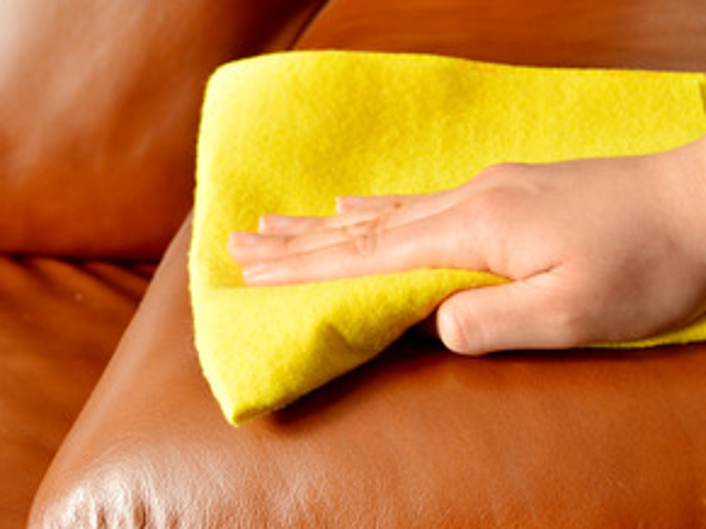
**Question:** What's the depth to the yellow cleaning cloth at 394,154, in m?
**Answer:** About 0.712 m.

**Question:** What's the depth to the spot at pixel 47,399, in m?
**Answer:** About 0.799 m.

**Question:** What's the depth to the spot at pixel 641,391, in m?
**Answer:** About 0.603 m.

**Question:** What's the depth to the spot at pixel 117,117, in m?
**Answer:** About 0.893 m.

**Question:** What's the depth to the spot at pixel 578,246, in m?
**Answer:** About 0.620 m.

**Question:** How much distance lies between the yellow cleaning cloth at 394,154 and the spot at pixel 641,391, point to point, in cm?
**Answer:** 13.6 cm or so.

